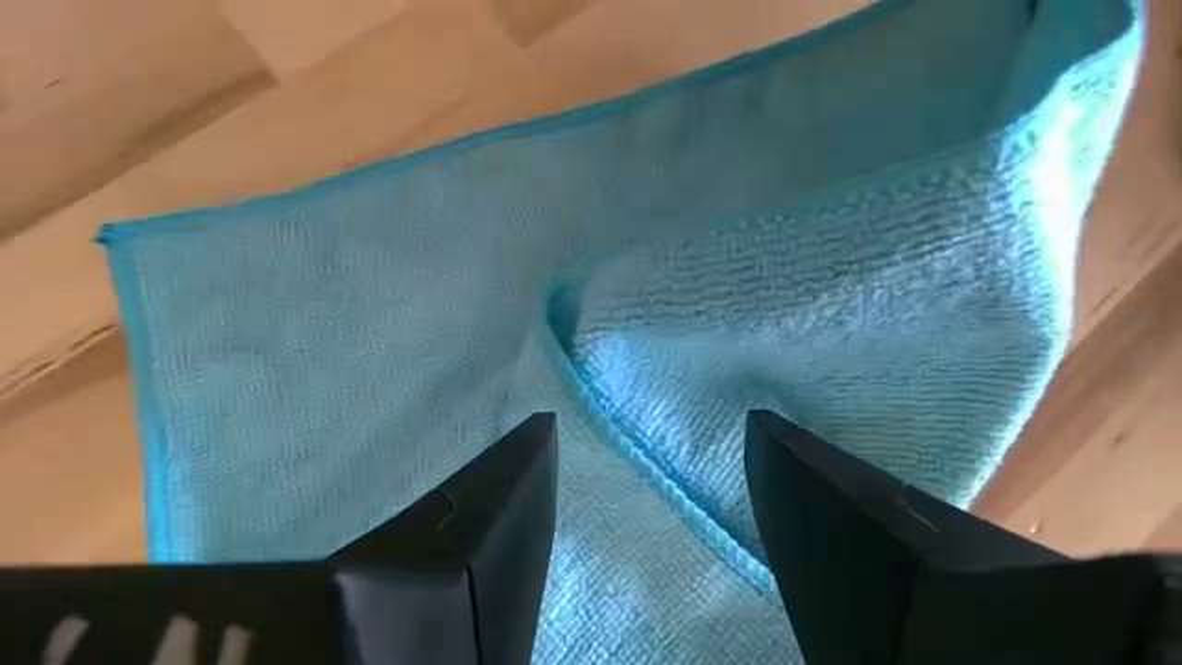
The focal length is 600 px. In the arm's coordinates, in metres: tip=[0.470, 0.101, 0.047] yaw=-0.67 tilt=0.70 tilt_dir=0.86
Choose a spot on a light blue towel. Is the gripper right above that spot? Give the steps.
Light blue towel: at (425, 270)
Going straight down, the gripper lands at: (630, 471)
Offset right in the picture ≈ -0.060 m
Offset up in the picture ≈ 0.057 m
Picture right, in the arm's axes = (cos(yaw), sin(yaw)) = (cos(-0.67), sin(-0.67)) = (0.784, -0.621)
Picture up, in the arm's axes = (-sin(yaw), cos(yaw)) = (0.621, 0.784)
Move = offset right * picture right + offset up * picture up = -0.060 * (0.784, -0.621) + 0.057 * (0.621, 0.784) = (-0.012, 0.082) m
New position = tip + move = (0.470, 0.101) + (-0.012, 0.082) = (0.458, 0.183) m
Distance to move = sqrt((-0.012)^2 + 0.082^2) = 0.083 m
Lined up (within 0.02 m)? 0.083 >= 0.02, so no
